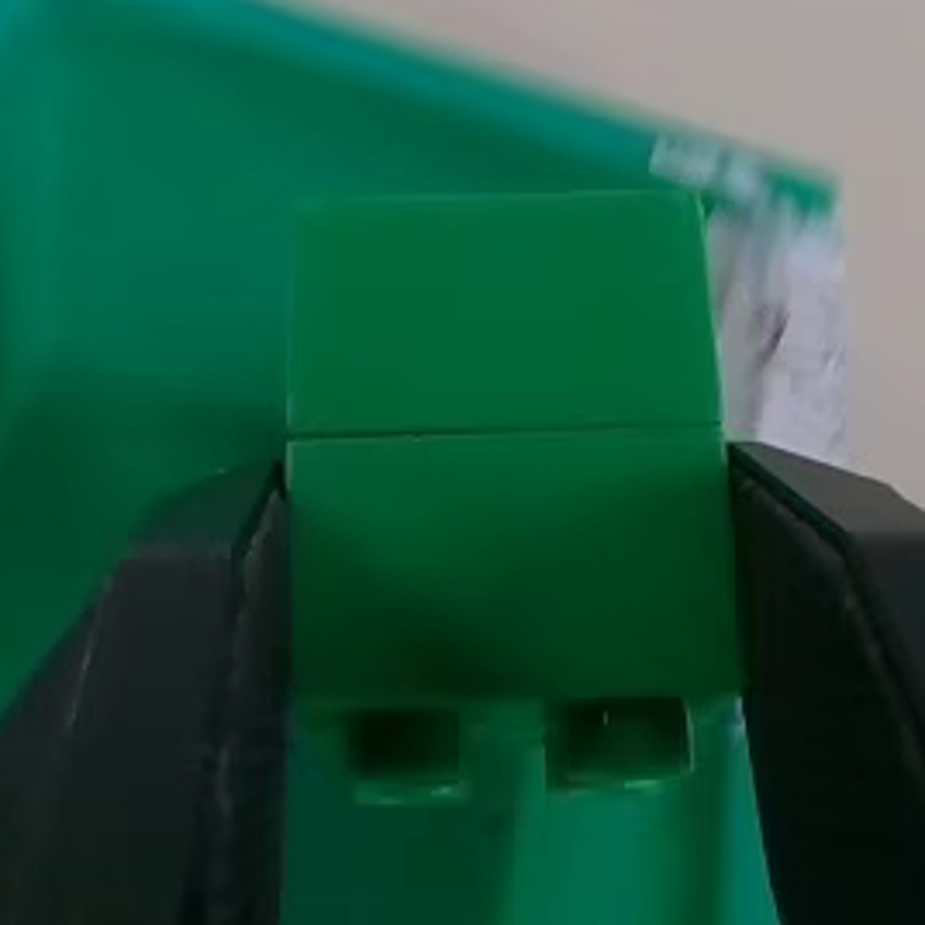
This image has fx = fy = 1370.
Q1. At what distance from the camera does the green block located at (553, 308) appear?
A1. 9.8 cm.

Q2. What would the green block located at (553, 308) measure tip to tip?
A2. 3.0 cm.

